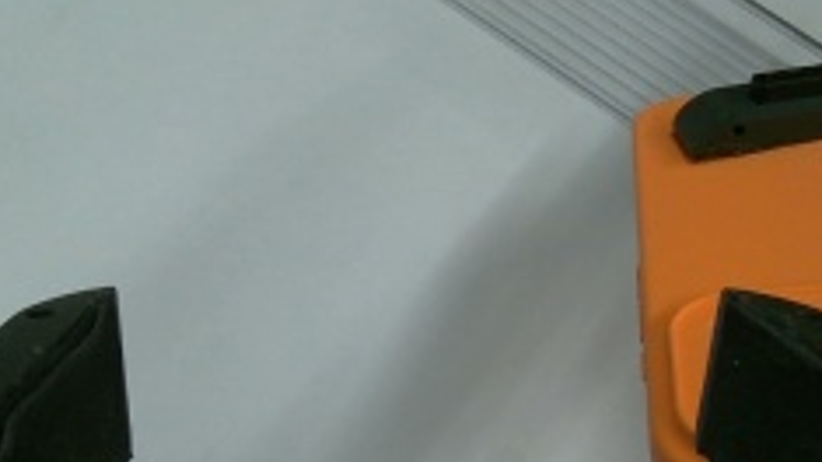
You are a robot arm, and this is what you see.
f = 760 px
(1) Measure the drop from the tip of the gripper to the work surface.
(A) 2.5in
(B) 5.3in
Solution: (B) 5.3in
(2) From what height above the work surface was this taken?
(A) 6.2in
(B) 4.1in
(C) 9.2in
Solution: (C) 9.2in
